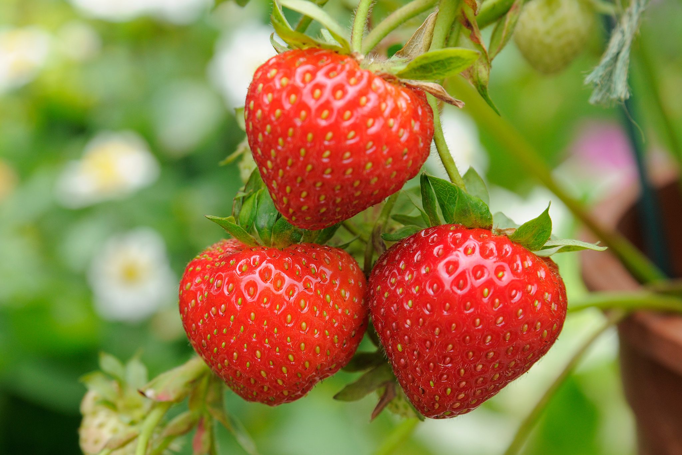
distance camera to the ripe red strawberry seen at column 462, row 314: 6.8 in
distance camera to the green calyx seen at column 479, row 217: 7.0 in
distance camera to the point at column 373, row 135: 6.5 in
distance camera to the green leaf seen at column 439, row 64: 6.5 in
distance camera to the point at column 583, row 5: 10.4 in
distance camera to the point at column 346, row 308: 7.3 in
